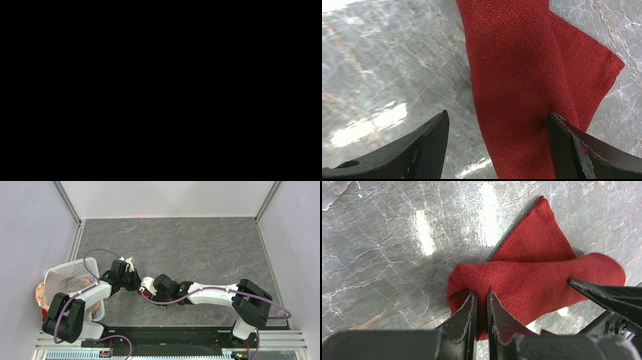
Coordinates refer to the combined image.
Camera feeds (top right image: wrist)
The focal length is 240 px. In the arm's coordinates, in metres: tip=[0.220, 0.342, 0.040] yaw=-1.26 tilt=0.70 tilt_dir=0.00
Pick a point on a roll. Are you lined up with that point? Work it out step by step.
Roll: pixel (513, 60)
Going straight down, the gripper lands at: (496, 117)
Error right in the image ≈ 0.009 m
Error up in the image ≈ 0.036 m
Image right, in the arm's axes = (cos(yaw), sin(yaw)) = (cos(-1.26), sin(-1.26)) = (0.306, -0.952)
Image up, in the arm's axes = (-sin(yaw), cos(yaw)) = (0.952, 0.306)
Move = error right * image right + error up * image up = 0.009 * (0.306, -0.952) + 0.036 * (0.952, 0.306) = (0.037, 0.002) m
Goal = tip + move = (0.220, 0.342) + (0.037, 0.002) = (0.257, 0.344) m
Distance to move = sqrt(0.037^2 + 0.002^2) = 0.037 m
Lined up (within 0.02 m)? 0.037 >= 0.02, so no
